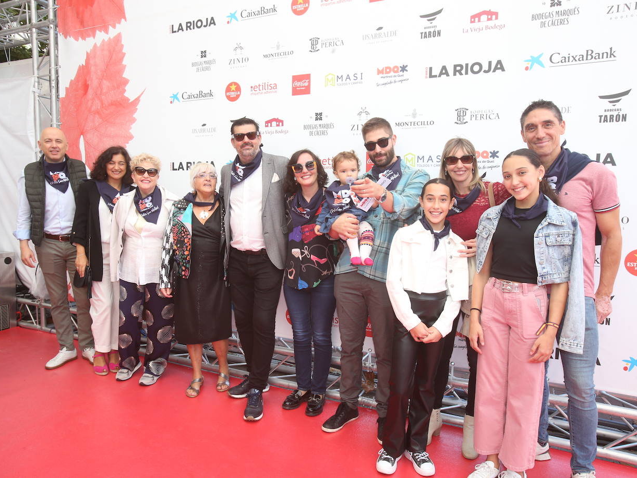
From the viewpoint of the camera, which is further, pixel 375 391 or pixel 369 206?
pixel 375 391

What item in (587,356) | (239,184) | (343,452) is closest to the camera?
(587,356)

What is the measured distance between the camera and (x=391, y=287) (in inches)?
89.7

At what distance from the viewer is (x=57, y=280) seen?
12.3 feet

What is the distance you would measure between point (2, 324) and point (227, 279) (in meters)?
3.57

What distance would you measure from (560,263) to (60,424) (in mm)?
3315

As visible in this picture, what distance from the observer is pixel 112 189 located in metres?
3.46

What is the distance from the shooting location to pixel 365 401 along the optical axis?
3050 millimetres

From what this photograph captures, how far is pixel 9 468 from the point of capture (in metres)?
2.32

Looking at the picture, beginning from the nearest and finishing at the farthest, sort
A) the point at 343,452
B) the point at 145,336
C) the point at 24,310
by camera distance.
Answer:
the point at 343,452 → the point at 145,336 → the point at 24,310

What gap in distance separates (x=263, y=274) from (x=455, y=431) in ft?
5.69

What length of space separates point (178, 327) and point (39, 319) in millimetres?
2842

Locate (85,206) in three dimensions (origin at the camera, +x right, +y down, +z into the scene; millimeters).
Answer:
(-2047, -285, 3477)

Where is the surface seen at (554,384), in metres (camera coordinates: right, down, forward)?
(1.63, 1.01, 2.79)

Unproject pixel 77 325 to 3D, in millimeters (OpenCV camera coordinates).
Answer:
(-2326, 838, 3822)

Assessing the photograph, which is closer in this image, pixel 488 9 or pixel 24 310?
pixel 488 9

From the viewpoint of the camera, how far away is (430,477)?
2.28m

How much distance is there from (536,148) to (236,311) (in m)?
2.27

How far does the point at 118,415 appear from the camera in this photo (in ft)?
9.54

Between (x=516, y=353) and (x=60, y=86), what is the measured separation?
528 cm

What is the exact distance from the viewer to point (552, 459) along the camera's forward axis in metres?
2.50

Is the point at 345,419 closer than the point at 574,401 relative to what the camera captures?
No

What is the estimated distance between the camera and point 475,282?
2231 millimetres
